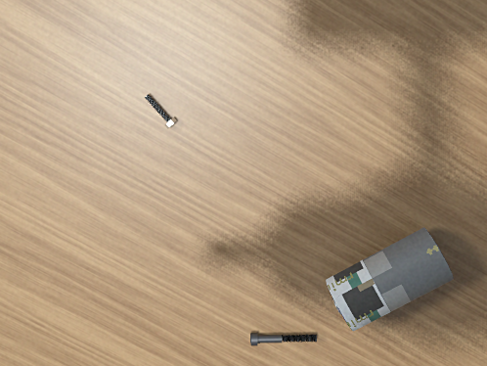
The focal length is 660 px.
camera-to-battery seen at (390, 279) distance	279 millimeters
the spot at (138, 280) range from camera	307 millimeters
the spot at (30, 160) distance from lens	296 millimeters
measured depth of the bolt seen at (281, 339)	307 millimeters
